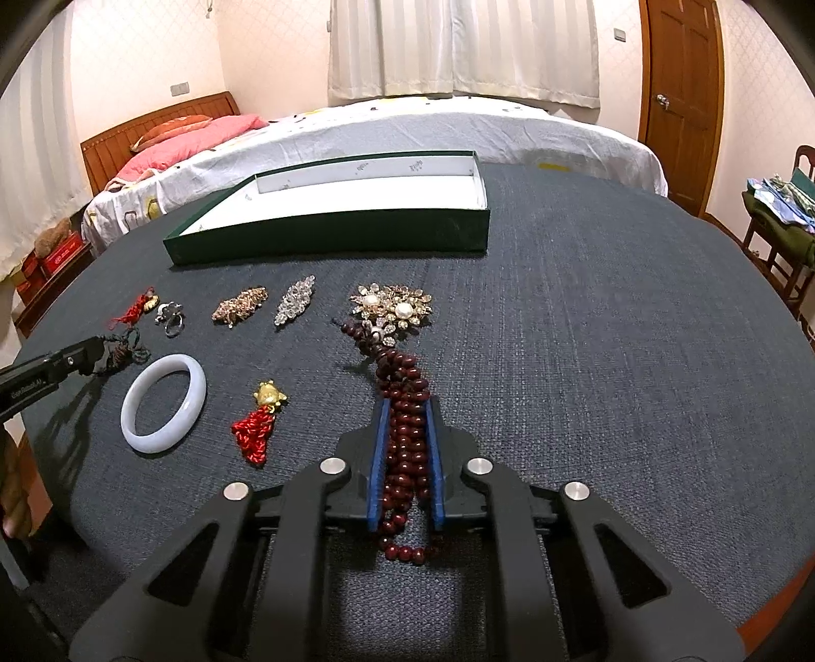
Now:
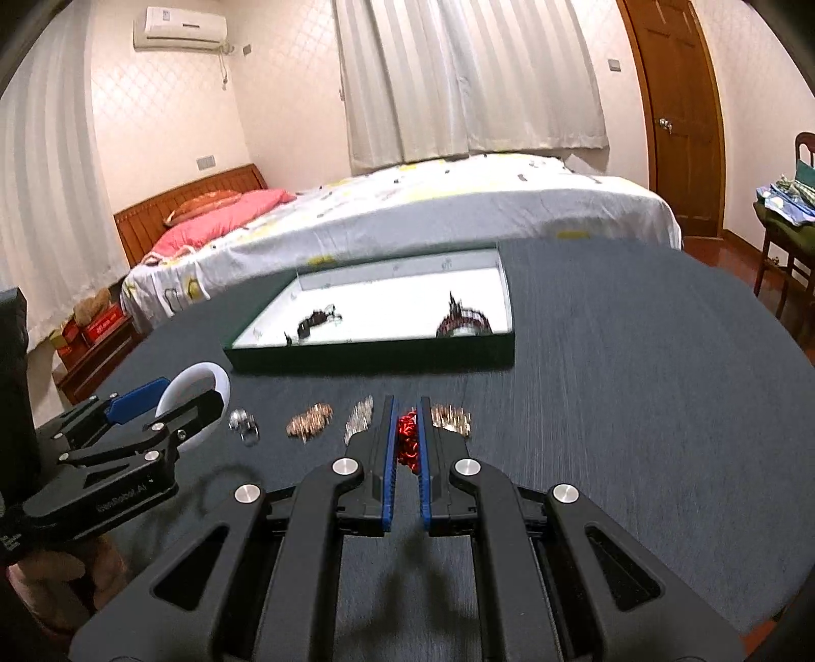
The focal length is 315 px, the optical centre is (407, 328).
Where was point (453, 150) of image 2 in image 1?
[436, 88]
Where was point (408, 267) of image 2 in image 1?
[374, 167]
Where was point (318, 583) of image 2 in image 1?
on the gripper
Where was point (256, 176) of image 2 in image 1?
[230, 104]
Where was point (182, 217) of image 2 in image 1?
[149, 142]
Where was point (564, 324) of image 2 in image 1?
[543, 227]
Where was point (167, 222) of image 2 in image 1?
[134, 148]
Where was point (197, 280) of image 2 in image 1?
[157, 199]
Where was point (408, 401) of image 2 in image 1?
[357, 282]
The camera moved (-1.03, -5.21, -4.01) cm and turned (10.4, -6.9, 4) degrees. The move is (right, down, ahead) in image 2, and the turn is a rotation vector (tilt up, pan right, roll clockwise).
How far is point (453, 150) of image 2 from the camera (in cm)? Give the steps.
In image 1: (436, 88)
Lens distortion: too large to triangulate
Estimated depth ~ 170.5 cm
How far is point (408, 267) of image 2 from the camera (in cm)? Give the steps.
In image 1: (374, 167)
Lens distortion: too large to triangulate
Estimated depth ~ 46.3 cm
